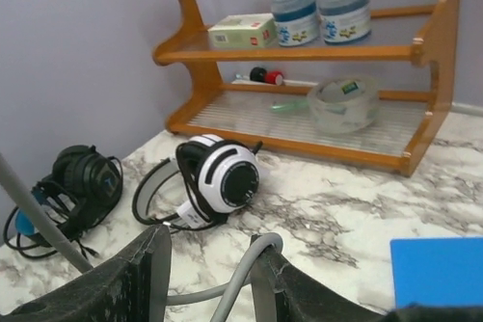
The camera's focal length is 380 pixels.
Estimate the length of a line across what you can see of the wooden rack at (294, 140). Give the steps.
Physical span: about 49.6 cm
Opposite edges: (188, 68), (453, 68)
Span in the image = 453 - 188 = 265 px
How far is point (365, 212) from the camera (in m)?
0.49
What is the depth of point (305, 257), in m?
0.46
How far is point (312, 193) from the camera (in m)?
0.55
